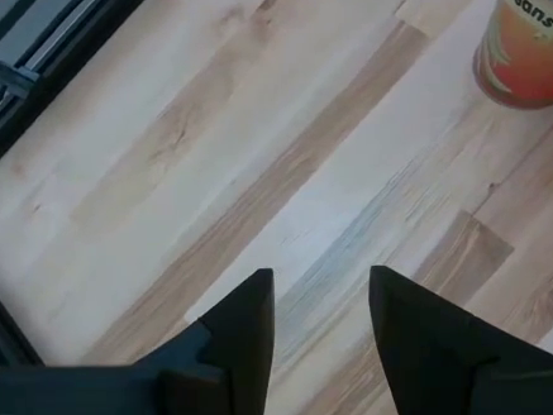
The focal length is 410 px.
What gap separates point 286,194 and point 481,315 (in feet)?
0.491

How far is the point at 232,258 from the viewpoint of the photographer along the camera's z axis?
0.296 meters

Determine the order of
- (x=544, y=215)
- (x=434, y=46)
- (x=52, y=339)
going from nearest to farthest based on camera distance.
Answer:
1. (x=544, y=215)
2. (x=434, y=46)
3. (x=52, y=339)

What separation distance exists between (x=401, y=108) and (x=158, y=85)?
197mm

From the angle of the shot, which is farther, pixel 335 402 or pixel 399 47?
pixel 399 47

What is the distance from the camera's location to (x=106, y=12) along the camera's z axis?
0.358m

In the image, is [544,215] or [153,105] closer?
[544,215]

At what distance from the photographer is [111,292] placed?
31.4 centimetres

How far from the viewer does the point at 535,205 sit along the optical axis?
255mm

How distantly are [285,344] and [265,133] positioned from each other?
15.4 centimetres

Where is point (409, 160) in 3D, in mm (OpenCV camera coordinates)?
(91, -33, 281)

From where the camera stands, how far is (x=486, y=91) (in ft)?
0.907

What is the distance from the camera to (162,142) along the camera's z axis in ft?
1.087

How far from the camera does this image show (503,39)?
0.231 metres

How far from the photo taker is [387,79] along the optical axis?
298 millimetres

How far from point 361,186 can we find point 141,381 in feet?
0.858

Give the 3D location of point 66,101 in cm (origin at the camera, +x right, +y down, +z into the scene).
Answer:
(-18.5, -9.3, 36.3)

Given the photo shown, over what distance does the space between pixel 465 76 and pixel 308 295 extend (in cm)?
18.7

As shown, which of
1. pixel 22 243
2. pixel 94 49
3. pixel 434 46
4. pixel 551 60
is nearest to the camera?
pixel 551 60

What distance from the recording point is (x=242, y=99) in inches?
12.71

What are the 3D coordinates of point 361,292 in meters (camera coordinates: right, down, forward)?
(0.056, 0.057, 0.270)

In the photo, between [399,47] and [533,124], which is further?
[399,47]

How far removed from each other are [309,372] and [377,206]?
119mm
